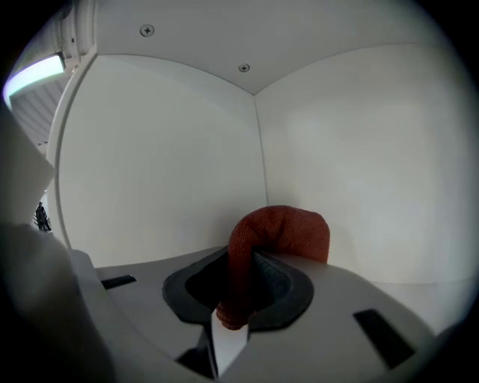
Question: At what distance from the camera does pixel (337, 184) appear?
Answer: 0.111 metres

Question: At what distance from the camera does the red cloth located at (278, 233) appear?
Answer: 0.098 metres

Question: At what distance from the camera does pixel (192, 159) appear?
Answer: 0.112 metres

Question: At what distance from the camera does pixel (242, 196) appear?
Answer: 0.157 metres

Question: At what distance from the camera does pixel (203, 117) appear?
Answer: 0.119 metres

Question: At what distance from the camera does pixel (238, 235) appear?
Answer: 0.094 metres

